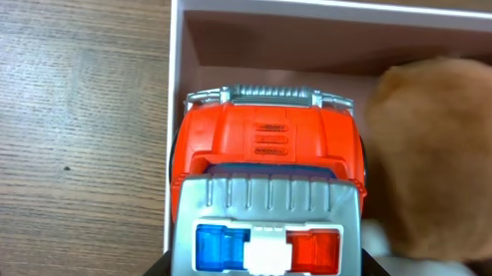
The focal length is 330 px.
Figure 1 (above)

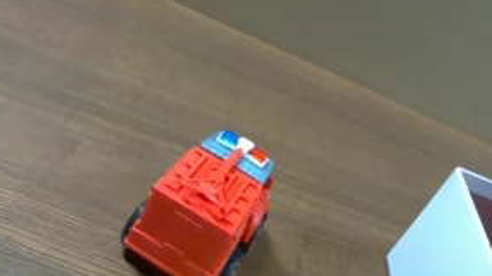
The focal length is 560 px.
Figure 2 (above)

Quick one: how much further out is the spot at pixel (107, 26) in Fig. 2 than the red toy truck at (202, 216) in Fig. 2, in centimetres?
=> 24.0 cm
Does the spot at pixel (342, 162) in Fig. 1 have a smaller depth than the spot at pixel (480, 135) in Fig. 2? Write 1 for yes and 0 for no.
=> 1
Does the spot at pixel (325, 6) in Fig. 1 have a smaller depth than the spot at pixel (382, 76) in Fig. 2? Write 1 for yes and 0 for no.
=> 1
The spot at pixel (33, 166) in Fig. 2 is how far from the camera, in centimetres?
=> 34.2 cm
